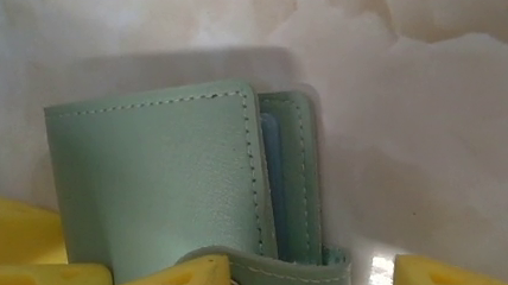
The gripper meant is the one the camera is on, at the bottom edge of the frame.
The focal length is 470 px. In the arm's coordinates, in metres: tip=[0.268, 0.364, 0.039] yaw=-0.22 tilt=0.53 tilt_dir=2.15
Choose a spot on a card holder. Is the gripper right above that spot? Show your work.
Card holder: at (172, 173)
Where the gripper would land: (354, 229)
Error right in the image ≈ -0.044 m
Error up in the image ≈ 0.015 m
Image right, in the arm's axes = (cos(yaw), sin(yaw)) = (cos(-0.22), sin(-0.22)) = (0.976, -0.218)
Image up, in the arm's axes = (-sin(yaw), cos(yaw)) = (0.218, 0.976)
Move = error right × image right + error up × image up = -0.044 × (0.976, -0.218) + 0.015 × (0.218, 0.976) = (-0.040, 0.024) m
Target = tip + move = (0.268, 0.364) + (-0.040, 0.024) = (0.228, 0.388) m
Length of the move = √((-0.040)² + 0.024²) = 0.047 m
Lined up (within 0.02 m)? 0.047 ≥ 0.02, so no
